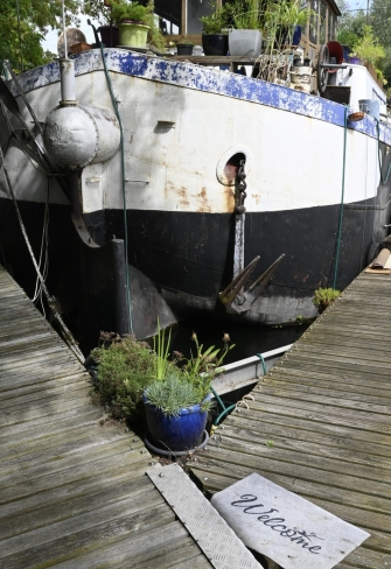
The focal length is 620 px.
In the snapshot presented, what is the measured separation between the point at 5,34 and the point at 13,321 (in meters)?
10.8

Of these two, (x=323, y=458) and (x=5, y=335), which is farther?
(x=5, y=335)

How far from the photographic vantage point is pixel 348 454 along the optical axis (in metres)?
3.59

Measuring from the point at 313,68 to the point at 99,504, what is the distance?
22.2 ft

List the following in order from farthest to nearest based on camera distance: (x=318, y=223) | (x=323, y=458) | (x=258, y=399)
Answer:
(x=318, y=223) > (x=258, y=399) > (x=323, y=458)

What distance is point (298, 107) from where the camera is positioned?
21.3 ft

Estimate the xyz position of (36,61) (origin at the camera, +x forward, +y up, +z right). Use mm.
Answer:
(14708, 5368, -3813)

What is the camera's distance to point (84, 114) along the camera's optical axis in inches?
214

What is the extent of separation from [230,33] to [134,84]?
2015mm

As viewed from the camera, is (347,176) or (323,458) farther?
(347,176)

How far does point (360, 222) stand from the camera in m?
8.14

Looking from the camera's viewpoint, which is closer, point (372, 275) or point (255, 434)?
point (255, 434)

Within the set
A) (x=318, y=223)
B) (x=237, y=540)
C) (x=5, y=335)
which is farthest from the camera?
(x=318, y=223)

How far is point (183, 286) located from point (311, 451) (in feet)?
10.2

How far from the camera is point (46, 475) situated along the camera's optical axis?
10.8ft

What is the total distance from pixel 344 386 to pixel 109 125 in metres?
3.16

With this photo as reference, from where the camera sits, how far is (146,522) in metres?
2.91

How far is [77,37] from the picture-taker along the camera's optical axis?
712 centimetres

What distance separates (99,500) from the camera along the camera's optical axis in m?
3.08

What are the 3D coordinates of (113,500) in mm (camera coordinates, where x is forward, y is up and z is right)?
(3083, -1056, -399)

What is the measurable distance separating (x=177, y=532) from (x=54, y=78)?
4.74 meters

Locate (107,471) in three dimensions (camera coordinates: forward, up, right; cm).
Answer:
(333, -99, -46)

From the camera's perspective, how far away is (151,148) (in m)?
5.98
